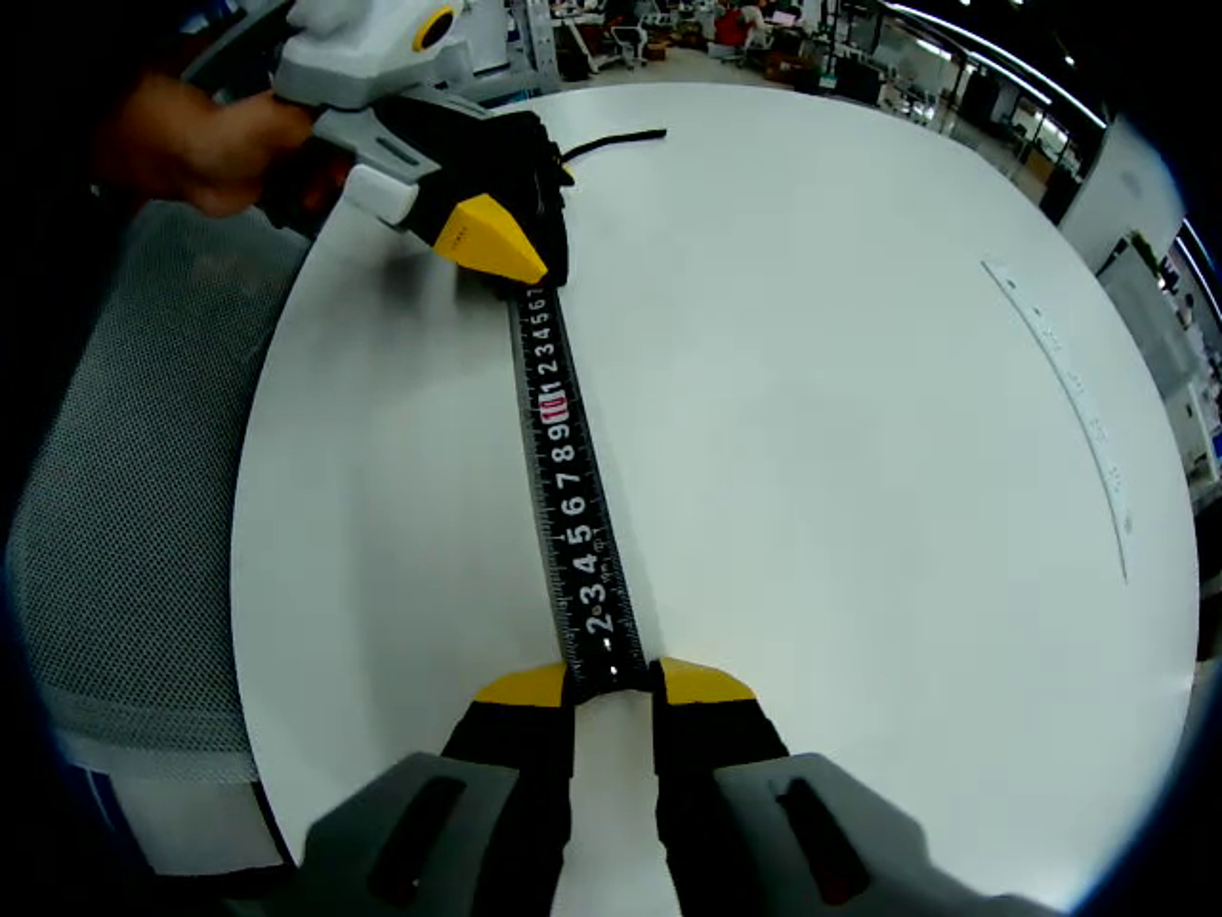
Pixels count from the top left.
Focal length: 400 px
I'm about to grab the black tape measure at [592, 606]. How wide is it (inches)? 0.9 inches
